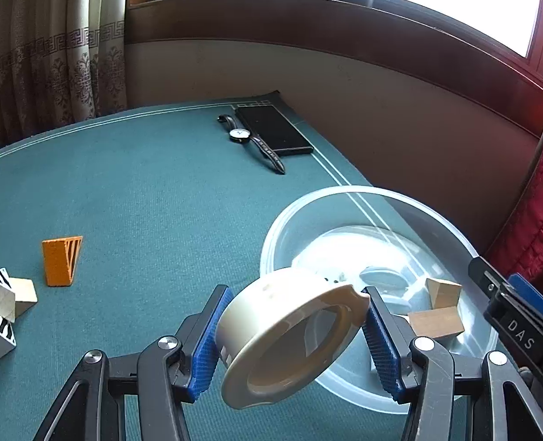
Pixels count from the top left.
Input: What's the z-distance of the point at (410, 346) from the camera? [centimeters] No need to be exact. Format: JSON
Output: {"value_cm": 7}
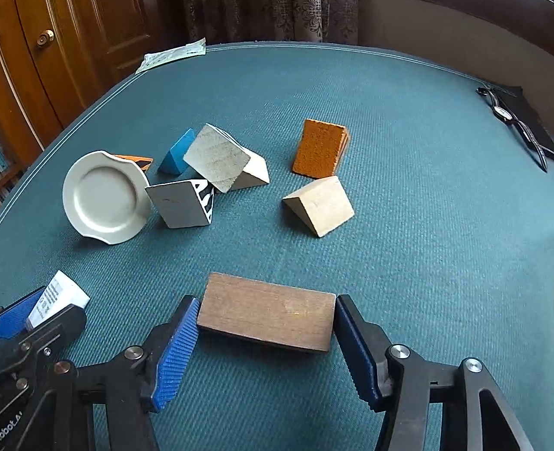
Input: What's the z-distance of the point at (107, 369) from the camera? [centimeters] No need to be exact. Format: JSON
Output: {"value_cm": 6}
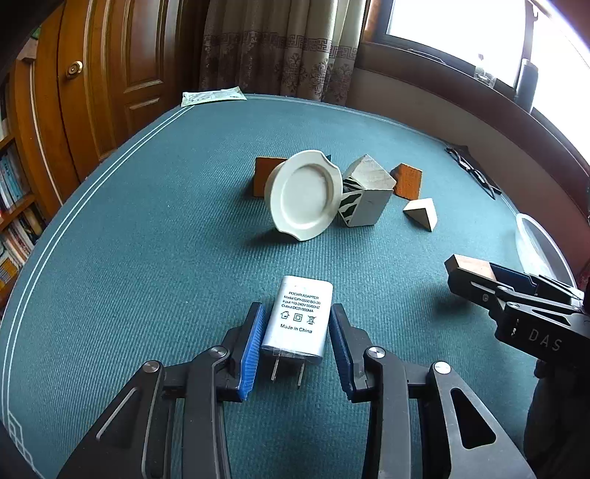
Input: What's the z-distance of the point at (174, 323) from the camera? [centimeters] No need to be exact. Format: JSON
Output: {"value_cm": 11}
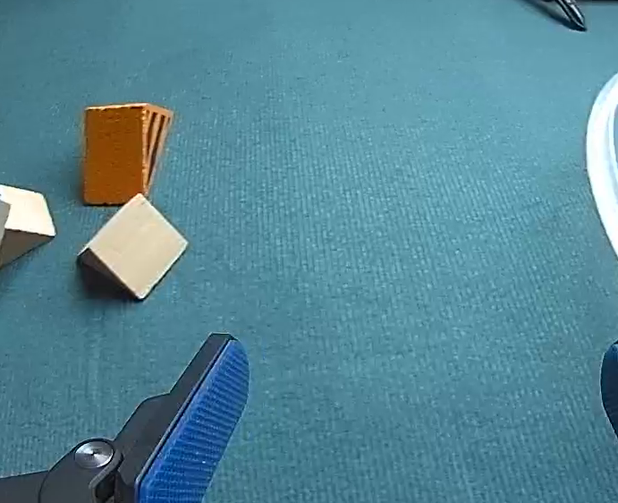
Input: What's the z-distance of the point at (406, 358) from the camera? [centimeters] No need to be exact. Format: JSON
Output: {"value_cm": 17}
